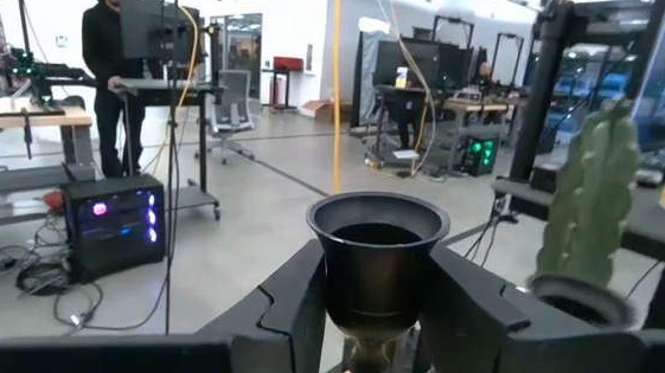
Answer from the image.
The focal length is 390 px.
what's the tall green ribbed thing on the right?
It's a cactus, or a model of one, in a dark pot.
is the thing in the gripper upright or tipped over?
upright
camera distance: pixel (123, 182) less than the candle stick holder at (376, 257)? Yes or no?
no
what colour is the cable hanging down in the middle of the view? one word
yellow
